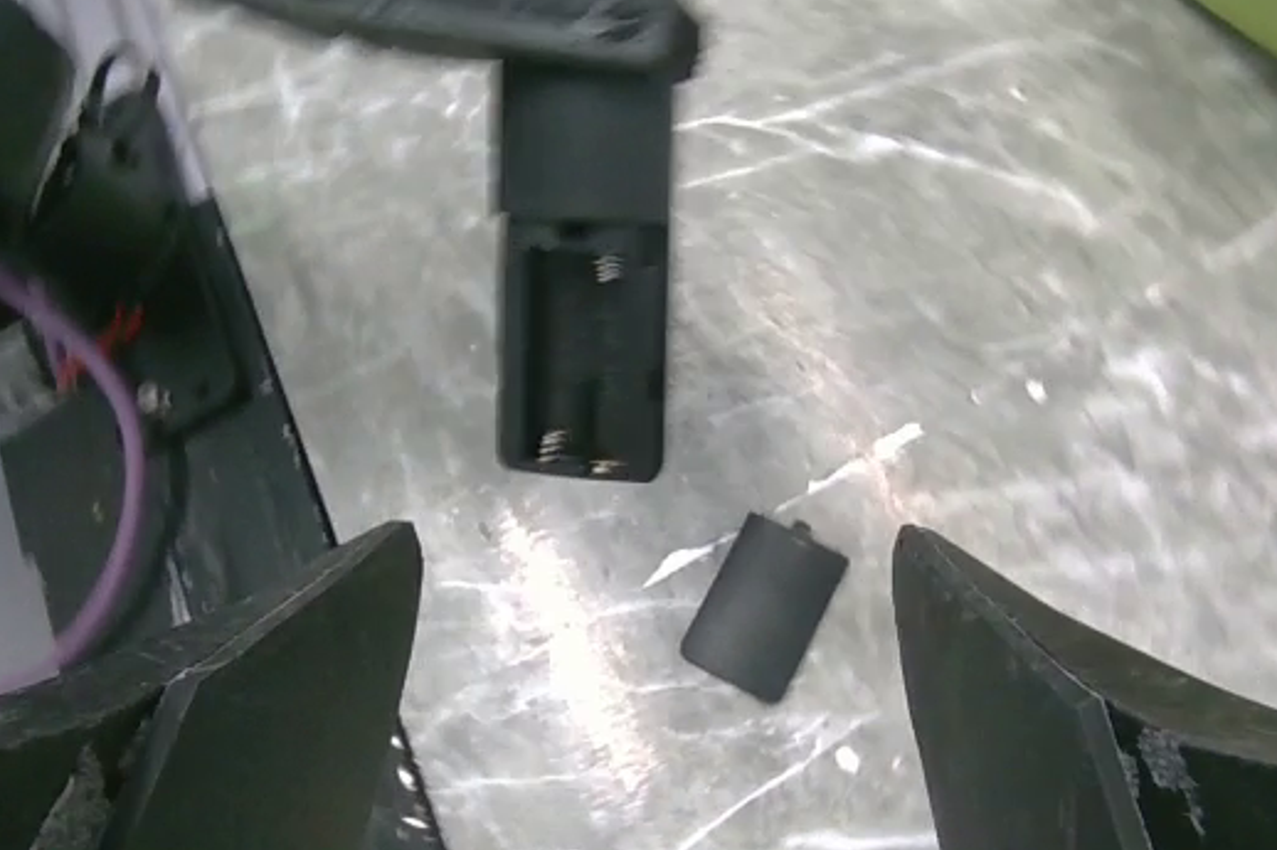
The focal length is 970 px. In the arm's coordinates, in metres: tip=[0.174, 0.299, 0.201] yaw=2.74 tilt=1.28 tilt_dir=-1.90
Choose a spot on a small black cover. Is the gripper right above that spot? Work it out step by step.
Small black cover: at (770, 595)
Going straight down, the gripper lands at: (801, 700)
Offset right in the picture ~ -0.009 m
Offset up in the picture ~ 0.034 m
Picture right, in the arm's axes = (cos(yaw), sin(yaw)) = (cos(2.74), sin(2.74)) = (-0.920, 0.391)
Picture up, in the arm's axes = (-sin(yaw), cos(yaw)) = (-0.391, -0.920)
Move = offset right * picture right + offset up * picture up = -0.009 * (-0.920, 0.391) + 0.034 * (-0.391, -0.920) = (-0.005, -0.035) m
Target = tip + move = (0.174, 0.299) + (-0.005, -0.035) = (0.169, 0.264) m
Distance to move = sqrt((-0.005)**2 + (-0.035)**2) = 0.035 m
Lined up (within 0.02 m)? 0.035 >= 0.02, so no
